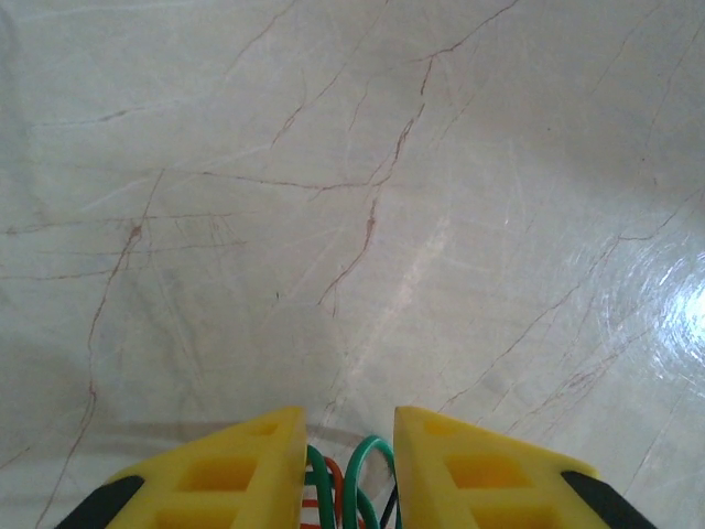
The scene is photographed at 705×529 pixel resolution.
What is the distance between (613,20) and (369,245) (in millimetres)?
102

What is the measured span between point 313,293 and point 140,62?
0.062m

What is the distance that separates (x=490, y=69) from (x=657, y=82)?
0.065m

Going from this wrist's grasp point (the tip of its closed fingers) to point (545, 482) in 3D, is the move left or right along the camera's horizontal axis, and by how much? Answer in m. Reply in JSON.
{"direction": "right", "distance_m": 0.027}

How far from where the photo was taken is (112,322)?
3.60 inches

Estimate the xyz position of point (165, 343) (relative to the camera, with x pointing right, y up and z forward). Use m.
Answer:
(-0.040, -0.017, 0.096)

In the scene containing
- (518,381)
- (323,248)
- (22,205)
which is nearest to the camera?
(22,205)

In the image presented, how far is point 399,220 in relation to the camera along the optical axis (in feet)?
0.367

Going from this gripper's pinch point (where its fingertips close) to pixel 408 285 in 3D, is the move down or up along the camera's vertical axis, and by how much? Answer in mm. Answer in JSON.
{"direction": "up", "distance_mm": 30}

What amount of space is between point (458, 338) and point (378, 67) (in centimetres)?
7.5

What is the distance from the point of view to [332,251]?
0.107 m

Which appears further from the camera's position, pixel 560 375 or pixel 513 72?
pixel 560 375

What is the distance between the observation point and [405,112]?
0.109 m

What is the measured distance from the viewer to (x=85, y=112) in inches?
3.34

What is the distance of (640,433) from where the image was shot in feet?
0.514

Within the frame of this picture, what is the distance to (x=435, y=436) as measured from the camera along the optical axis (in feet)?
0.245

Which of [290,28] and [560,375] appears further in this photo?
[560,375]

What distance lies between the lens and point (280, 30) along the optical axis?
0.096 meters

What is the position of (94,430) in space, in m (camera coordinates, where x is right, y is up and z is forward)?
(-0.055, -0.036, 0.093)

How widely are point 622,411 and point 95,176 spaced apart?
177 mm

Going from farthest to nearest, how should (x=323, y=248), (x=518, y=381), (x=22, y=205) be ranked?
(x=518, y=381) > (x=323, y=248) > (x=22, y=205)

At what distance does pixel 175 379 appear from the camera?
98 mm

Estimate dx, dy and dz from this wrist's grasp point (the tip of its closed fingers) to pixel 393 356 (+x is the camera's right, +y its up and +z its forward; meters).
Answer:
(0.012, 0.011, 0.024)

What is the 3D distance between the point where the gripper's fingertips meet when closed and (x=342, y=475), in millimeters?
29

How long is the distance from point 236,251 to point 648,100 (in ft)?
0.451

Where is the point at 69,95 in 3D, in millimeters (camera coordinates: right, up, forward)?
(-54, 33, 84)
